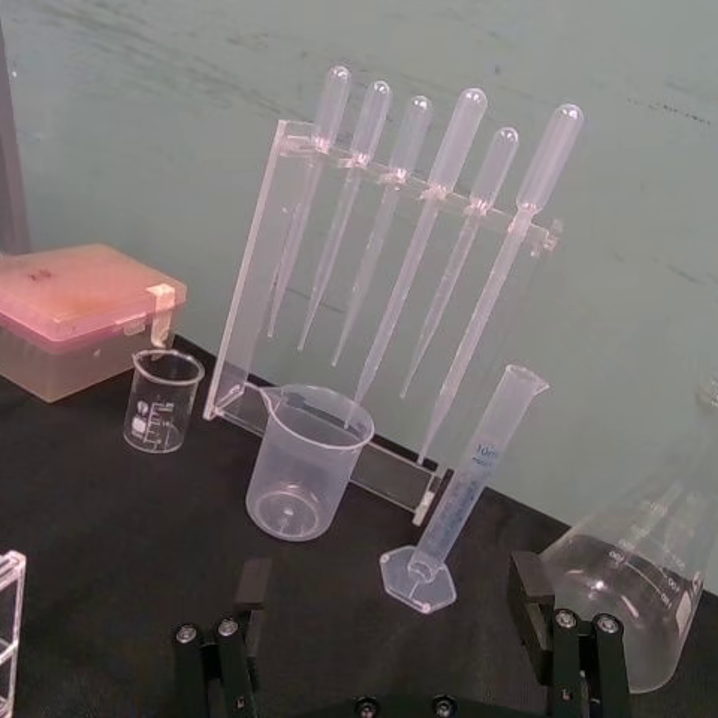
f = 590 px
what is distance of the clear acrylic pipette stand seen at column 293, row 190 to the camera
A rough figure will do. 337 mm
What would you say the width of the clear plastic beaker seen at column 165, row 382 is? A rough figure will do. 33 mm
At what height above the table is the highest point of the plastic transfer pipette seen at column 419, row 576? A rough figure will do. 129 mm
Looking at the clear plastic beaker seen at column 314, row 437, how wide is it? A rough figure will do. 48 mm
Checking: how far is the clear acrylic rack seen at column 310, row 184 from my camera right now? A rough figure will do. 349 mm
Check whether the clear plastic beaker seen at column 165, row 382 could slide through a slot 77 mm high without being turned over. Yes
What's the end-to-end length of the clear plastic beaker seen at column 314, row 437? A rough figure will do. 82 mm
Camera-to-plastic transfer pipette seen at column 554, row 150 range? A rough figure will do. 280 mm
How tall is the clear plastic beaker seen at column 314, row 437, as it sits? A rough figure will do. 68 mm
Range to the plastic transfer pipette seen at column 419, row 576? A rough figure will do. 313 mm
